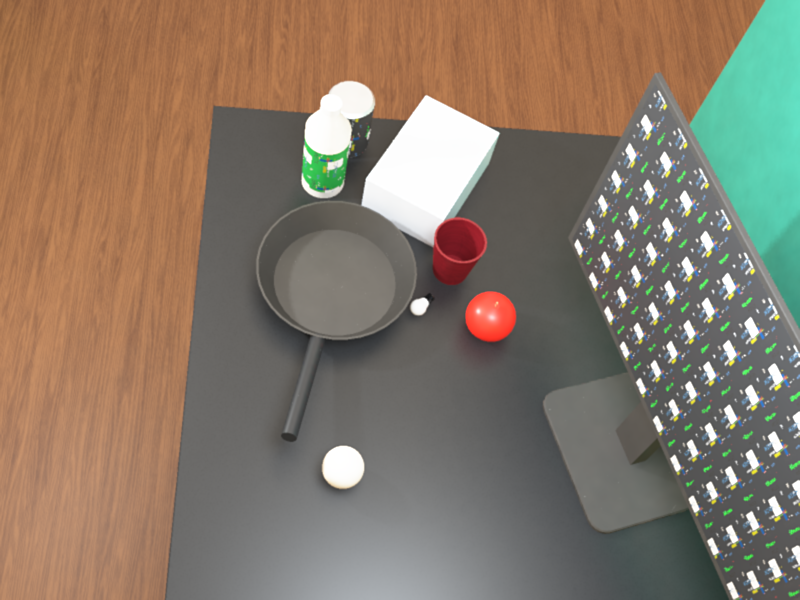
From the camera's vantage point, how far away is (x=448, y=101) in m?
2.67

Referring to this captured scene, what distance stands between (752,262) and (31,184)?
6.051 feet

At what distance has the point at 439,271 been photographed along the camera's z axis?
4.978 feet

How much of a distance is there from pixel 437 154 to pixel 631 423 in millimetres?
509

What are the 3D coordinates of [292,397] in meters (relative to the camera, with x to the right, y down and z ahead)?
(-0.147, 0.134, 1.358)

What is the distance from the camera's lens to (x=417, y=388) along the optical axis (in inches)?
57.15

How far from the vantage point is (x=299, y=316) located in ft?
4.85

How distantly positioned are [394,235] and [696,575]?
2.156 ft

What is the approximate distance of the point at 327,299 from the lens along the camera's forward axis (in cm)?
149.8

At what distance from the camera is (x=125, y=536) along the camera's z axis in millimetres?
2006

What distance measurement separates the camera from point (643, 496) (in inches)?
55.39

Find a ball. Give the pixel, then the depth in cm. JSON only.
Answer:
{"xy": [343, 467], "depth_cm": 132.1}

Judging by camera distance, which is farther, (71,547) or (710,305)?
(71,547)

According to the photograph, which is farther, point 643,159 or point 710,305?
point 643,159

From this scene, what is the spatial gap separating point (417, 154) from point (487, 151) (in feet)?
0.37

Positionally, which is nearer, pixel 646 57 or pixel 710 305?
pixel 710 305

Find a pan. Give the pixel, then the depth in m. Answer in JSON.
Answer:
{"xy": [333, 280], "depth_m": 1.515}

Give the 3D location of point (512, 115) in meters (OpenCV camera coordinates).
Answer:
(0.303, -0.498, 2.675)

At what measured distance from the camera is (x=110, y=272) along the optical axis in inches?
90.04
